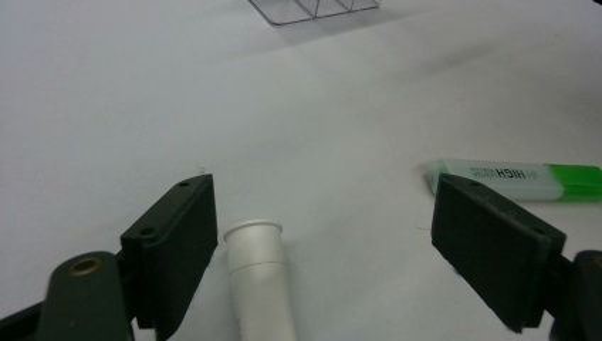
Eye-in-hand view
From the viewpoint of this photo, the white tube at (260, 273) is twelve centimetres away.
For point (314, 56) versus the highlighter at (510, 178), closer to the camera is the highlighter at (510, 178).
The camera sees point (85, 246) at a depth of thirteen centimetres.
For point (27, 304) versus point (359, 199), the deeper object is point (359, 199).
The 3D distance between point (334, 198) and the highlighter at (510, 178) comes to eleven centimetres.
